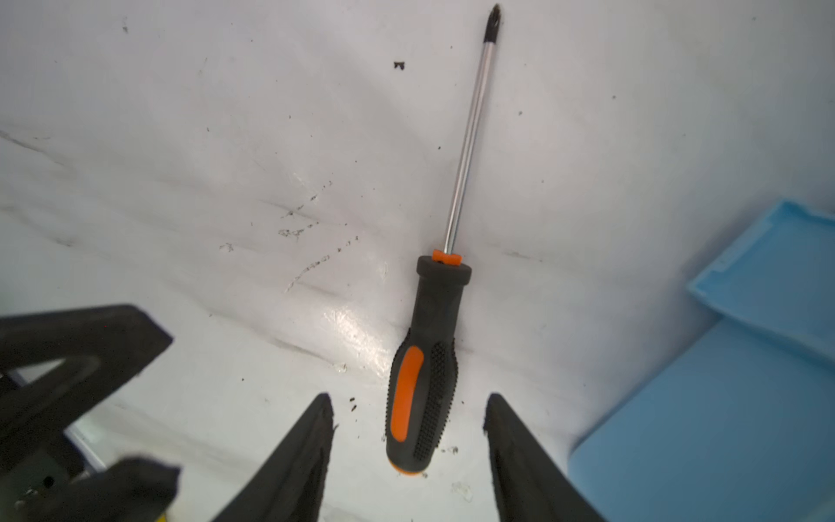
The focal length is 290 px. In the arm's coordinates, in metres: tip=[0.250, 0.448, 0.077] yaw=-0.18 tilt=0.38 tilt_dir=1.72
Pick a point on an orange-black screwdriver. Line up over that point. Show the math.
Orange-black screwdriver: at (424, 366)
Spot straight below the gripper: (413, 360)
Offset right in the picture ≈ 0.005 m
Offset up in the picture ≈ -0.002 m
Picture right, in the arm's axes = (cos(yaw), sin(yaw)) = (cos(-0.18), sin(-0.18)) = (0.984, -0.179)
Picture up, in the arm's axes = (-sin(yaw), cos(yaw)) = (0.179, 0.984)
Move = offset right × picture right + offset up × picture up = 0.005 × (0.984, -0.179) + (-0.002) × (0.179, 0.984) = (0.005, -0.003) m
New position = tip + move = (0.250, 0.448) + (0.005, -0.003) = (0.255, 0.445) m
Distance to move = √(0.005² + (-0.003)²) = 0.006 m
Lined up to begin with (within 0.02 m)? 0.006 < 0.02, so yes
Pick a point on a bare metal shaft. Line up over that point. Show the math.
Bare metal shaft: at (482, 77)
Spot straight below the gripper: (413, 360)
Offset right in the picture ≈ 0.030 m
Offset up in the picture ≈ 0.116 m
Picture right, in the arm's axes = (cos(yaw), sin(yaw)) = (cos(-0.18), sin(-0.18)) = (0.984, -0.179)
Picture up, in the arm's axes = (-sin(yaw), cos(yaw)) = (0.179, 0.984)
Move = offset right × picture right + offset up × picture up = 0.030 × (0.984, -0.179) + 0.116 × (0.179, 0.984) = (0.050, 0.109) m
New position = tip + move = (0.250, 0.448) + (0.050, 0.109) = (0.300, 0.557) m
Distance to move = √(0.050² + 0.109²) = 0.120 m
Lined up to begin with (within 0.02 m)? 0.120 ≥ 0.02, so no
